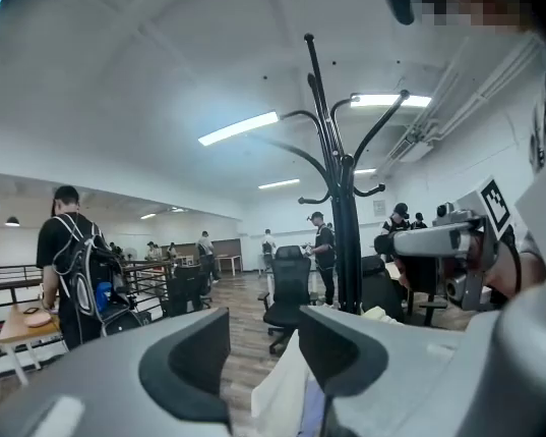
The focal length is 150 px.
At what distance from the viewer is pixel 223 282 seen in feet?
13.933

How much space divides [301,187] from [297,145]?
6.255 feet

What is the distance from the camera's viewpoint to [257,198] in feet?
17.868

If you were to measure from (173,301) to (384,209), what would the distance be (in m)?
5.955

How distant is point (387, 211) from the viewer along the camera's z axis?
4.526 metres

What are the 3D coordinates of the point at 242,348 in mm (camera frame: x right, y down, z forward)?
(-327, 1474, 1361)

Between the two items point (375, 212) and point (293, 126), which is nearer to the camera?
point (293, 126)

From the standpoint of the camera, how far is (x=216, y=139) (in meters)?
2.007

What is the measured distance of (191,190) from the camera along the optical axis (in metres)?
3.256

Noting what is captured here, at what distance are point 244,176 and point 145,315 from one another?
4181 mm

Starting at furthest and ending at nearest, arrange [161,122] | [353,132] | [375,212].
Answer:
1. [375,212]
2. [353,132]
3. [161,122]

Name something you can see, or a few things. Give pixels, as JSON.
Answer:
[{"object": "cloth", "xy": [287, 402]}]

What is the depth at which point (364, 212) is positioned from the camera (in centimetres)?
468.7

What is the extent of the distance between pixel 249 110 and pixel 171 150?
71.43 inches

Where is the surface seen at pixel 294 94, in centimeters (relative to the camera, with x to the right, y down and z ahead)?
(37.8, -206.0, 219.4)

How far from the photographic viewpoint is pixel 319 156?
12.856 ft

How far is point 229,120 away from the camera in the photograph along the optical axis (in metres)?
2.570

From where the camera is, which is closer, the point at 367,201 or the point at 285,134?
the point at 285,134
